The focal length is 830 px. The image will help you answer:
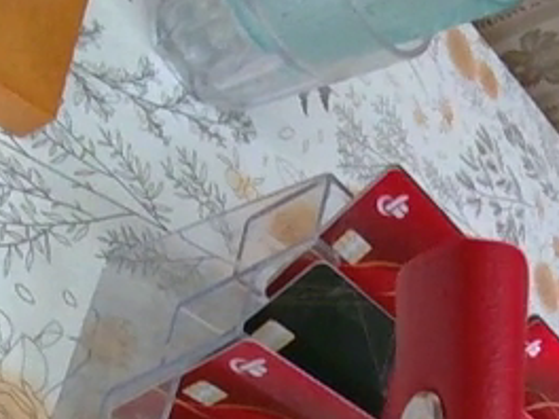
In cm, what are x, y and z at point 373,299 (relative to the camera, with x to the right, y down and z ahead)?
(2.8, 2.7, 24.6)

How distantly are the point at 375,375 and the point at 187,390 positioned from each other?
0.199ft

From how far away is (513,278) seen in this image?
0.070m

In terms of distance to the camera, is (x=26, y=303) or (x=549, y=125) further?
(x=549, y=125)

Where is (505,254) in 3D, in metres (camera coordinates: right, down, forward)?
(0.020, 0.004, 0.071)

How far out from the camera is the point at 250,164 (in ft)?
1.234

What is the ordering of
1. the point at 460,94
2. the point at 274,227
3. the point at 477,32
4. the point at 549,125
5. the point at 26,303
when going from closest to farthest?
1. the point at 274,227
2. the point at 26,303
3. the point at 460,94
4. the point at 477,32
5. the point at 549,125

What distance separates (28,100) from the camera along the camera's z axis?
27.5 cm

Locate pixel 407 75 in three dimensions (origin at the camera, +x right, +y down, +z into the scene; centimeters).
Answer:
(7.9, -8.2, 51.5)

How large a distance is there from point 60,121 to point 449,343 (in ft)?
0.835

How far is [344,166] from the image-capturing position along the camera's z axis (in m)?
0.431

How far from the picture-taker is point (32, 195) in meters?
0.287

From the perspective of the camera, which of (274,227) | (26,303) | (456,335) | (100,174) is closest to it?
(456,335)

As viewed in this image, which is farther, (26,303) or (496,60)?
(496,60)

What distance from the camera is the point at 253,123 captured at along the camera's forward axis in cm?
38.5

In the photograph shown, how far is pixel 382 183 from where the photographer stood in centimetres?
24.3

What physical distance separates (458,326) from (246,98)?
0.294m

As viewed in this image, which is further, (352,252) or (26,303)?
(26,303)

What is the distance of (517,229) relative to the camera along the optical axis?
585mm

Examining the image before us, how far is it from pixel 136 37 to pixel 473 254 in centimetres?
29.2

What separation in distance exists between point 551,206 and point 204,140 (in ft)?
1.252

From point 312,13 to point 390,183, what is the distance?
0.300 feet

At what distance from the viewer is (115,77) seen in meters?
0.330
